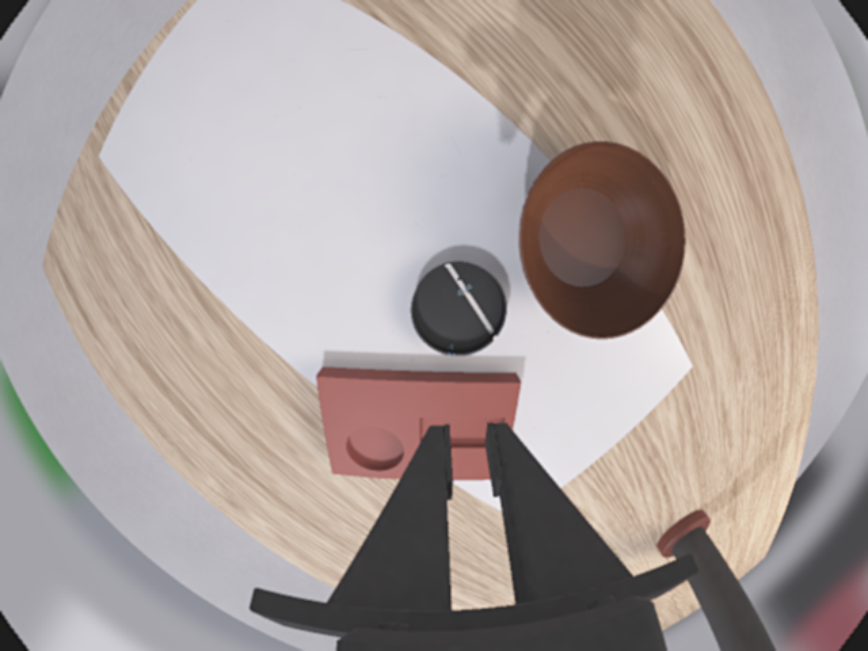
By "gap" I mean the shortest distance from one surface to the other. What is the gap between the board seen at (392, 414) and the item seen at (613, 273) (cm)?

about 5.1 cm

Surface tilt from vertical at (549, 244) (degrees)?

about 90°

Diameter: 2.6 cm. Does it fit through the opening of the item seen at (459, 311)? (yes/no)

yes

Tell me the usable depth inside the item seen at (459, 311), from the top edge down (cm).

about 0.8 cm

